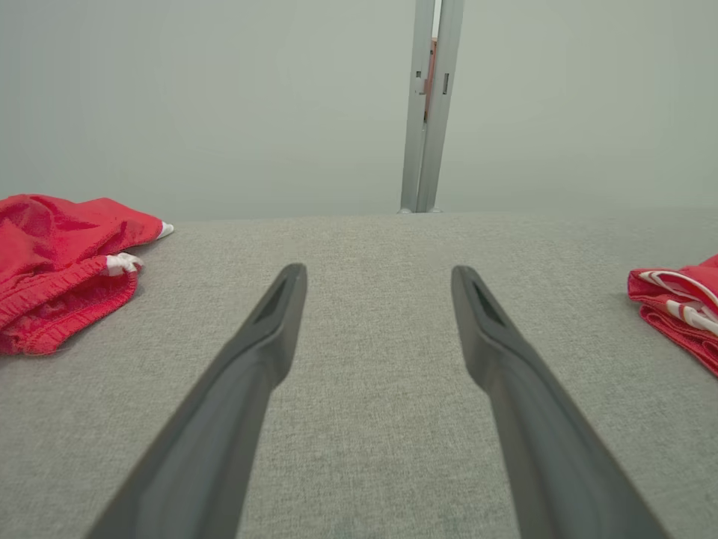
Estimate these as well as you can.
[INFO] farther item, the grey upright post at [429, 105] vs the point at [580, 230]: The grey upright post at [429, 105].
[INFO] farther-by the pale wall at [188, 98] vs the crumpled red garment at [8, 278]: 14.4 inches.
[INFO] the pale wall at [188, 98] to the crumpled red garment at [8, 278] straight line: 18.7 inches.
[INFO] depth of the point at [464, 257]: 13.6 inches.
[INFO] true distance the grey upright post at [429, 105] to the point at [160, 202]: 21.6 inches.
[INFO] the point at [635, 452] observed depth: 7.6 inches.
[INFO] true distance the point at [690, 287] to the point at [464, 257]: 6.7 inches.
